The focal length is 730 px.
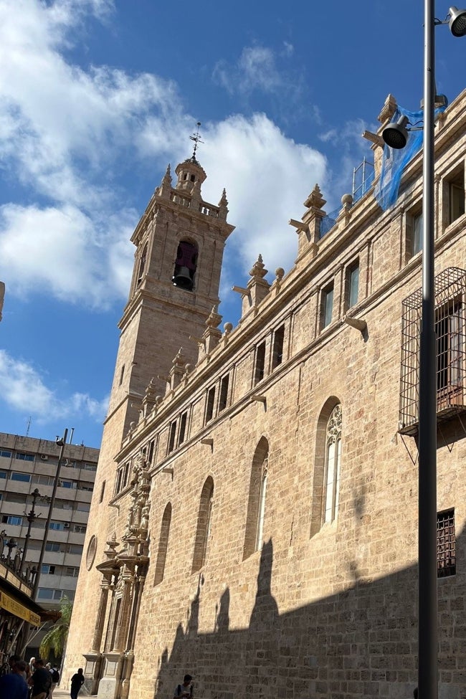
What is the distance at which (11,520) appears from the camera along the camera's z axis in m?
63.0

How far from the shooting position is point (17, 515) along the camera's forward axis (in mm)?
63156

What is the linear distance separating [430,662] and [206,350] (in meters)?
20.9

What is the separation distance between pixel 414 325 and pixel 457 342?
3.94 feet

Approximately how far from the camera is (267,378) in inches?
768

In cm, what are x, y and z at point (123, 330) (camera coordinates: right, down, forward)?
(-619, -106, 4156)

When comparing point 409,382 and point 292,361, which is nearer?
point 409,382

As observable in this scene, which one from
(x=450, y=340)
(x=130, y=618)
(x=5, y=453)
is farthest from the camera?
(x=5, y=453)

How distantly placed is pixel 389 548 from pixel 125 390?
2638 centimetres

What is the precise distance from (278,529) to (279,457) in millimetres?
1838

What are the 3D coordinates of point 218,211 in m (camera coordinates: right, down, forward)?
(-0.88, -8.22, 43.81)

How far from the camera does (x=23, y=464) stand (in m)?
65.7

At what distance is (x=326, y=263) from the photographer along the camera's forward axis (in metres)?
17.7

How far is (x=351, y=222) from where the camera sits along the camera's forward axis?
54.3 ft

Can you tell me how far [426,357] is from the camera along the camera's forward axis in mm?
6590

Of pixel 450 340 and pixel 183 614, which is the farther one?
pixel 183 614

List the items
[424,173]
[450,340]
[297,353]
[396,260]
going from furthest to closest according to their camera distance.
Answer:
1. [297,353]
2. [396,260]
3. [450,340]
4. [424,173]

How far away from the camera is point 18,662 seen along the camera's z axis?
9.52 metres

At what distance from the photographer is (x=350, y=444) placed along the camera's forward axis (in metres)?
14.5

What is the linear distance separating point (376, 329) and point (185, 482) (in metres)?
12.2

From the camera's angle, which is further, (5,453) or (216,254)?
(5,453)

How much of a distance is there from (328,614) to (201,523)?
9.52 meters

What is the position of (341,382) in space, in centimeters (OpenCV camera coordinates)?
(230, 70, 1553)
